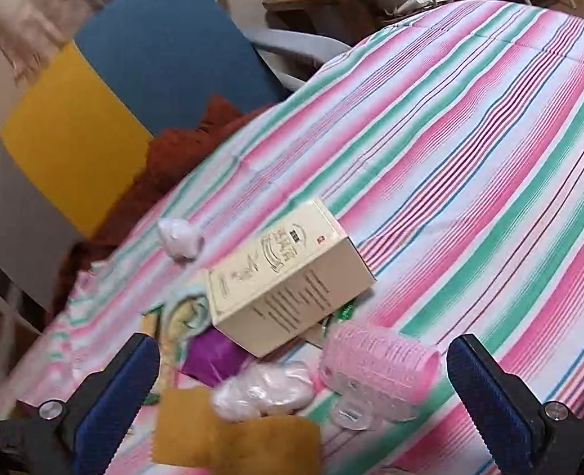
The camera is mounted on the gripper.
Relative to the camera, the surface at (397, 98) sits at a depth of 35.1 cm.
The camera's distance to the surface at (183, 393) comes out to 23.2 cm.
Going straight from the surface at (396, 325) to the surface at (183, 393) covers 16.1 cm.
The estimated depth of the surface at (298, 4) from the camera is 80.2 cm.
Relative to the camera, the surface at (396, 325) sits at a depth of 21.5 cm.
The surface at (152, 20) lies at roughly 75.6 cm from the camera.
